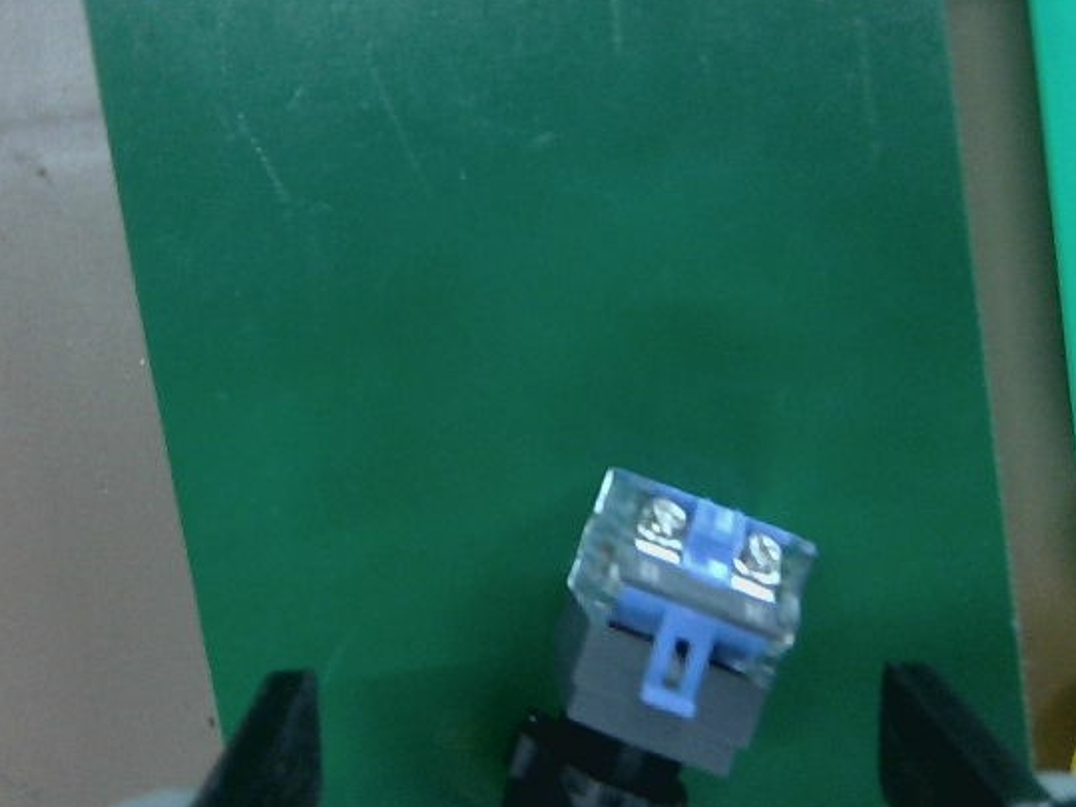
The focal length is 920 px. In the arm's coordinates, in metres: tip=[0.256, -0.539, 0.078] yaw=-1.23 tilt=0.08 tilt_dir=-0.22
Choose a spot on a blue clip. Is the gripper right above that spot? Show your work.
Blue clip: pixel (686, 626)
Where the gripper would land: (596, 694)
Error right in the picture ≈ 0.012 m
Error up in the picture ≈ 0.017 m
Picture right, in the arm's axes = (cos(yaw), sin(yaw)) = (cos(-1.23), sin(-1.23)) = (0.334, -0.942)
Picture up, in the arm's axes = (-sin(yaw), cos(yaw)) = (0.942, 0.334)
Move = error right * picture right + error up * picture up = 0.012 * (0.334, -0.942) + 0.017 * (0.942, 0.334) = (0.020, -0.006) m
New position = tip + move = (0.256, -0.539) + (0.020, -0.006) = (0.276, -0.545) m
Length of the move = sqrt(0.020^2 + (-0.006)^2) = 0.021 m
Lined up (within 0.02 m)? 0.021 >= 0.02, so no
